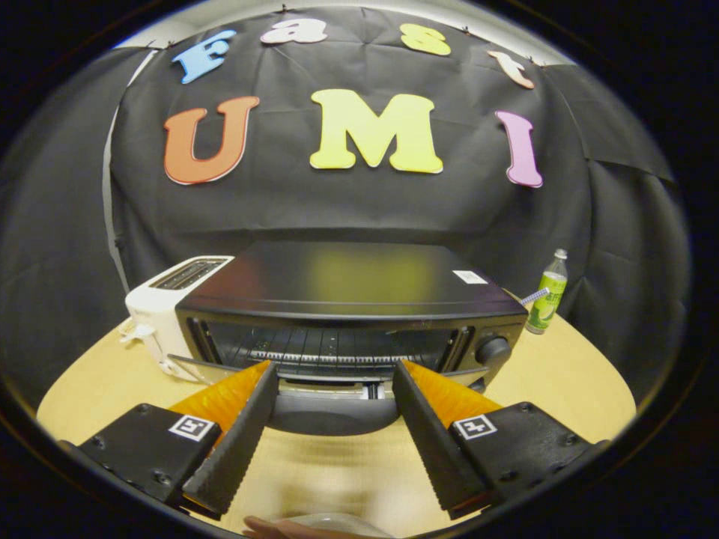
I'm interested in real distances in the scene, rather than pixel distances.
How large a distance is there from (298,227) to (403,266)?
35.9 centimetres

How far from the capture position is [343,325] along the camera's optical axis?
0.17 metres

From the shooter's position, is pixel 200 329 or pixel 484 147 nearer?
pixel 200 329

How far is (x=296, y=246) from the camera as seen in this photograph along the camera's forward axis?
36.5 centimetres

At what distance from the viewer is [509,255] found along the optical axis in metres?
0.64

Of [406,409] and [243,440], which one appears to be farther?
[406,409]

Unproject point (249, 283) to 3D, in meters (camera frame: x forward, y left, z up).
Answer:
(0.220, 0.108, -0.015)

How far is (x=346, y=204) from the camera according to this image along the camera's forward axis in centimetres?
56.5

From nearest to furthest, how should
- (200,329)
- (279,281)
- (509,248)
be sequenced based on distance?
1. (200,329)
2. (279,281)
3. (509,248)

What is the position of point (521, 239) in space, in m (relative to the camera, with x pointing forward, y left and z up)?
(0.627, -0.515, 0.111)

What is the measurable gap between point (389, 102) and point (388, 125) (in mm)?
99

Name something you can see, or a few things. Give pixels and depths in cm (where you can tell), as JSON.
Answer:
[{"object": "white toaster", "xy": [162, 306], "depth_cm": 20.8}, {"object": "bench", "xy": [562, 375]}, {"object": "toaster oven", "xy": [350, 315], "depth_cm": 17.3}, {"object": "green bottle", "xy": [547, 293]}]

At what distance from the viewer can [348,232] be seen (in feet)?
1.90

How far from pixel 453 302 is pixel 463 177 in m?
0.53

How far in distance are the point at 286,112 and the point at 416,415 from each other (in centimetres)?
72.3

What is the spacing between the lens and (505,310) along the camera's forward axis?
180 millimetres

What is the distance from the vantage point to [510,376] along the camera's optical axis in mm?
301

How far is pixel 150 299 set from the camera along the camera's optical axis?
21.4 centimetres
